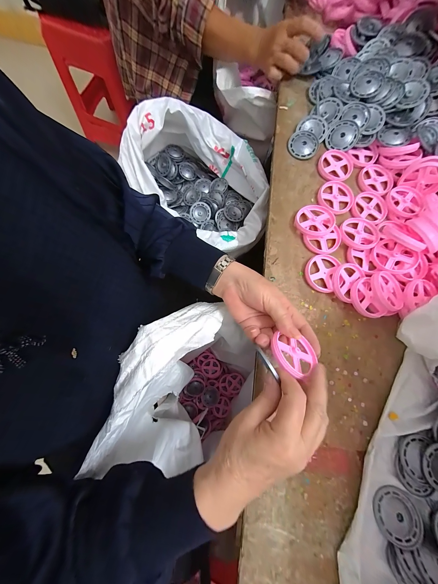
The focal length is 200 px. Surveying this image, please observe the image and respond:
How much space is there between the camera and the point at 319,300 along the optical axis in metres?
0.34

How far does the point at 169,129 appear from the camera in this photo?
1.816 ft

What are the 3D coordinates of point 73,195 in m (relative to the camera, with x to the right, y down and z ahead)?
(-0.133, -0.088, 0.185)

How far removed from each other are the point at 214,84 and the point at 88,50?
543 millimetres

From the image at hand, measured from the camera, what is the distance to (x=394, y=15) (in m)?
0.43

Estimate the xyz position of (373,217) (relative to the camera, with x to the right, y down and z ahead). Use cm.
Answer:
(28.9, -14.0, 38.0)

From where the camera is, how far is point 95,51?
72.5 centimetres

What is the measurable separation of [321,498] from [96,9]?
1.37 metres

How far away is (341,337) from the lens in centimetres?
32.9

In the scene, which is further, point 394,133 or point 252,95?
point 252,95

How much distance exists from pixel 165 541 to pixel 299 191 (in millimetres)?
507

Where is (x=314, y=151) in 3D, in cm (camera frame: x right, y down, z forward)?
(18.6, -27.5, 39.6)

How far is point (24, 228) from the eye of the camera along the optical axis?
0.20m

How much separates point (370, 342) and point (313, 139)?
38.7 cm

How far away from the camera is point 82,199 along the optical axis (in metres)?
0.19

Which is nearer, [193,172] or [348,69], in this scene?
[348,69]

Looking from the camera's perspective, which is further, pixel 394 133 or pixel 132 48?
pixel 132 48

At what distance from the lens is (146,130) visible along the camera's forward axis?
50.7 cm

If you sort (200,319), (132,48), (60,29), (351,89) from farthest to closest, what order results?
(60,29) → (132,48) → (351,89) → (200,319)

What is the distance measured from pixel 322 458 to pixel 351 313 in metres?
0.22

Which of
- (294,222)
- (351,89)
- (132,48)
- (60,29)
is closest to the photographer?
(294,222)

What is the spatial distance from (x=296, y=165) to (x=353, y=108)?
15.3 centimetres

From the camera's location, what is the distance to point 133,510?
0.20m
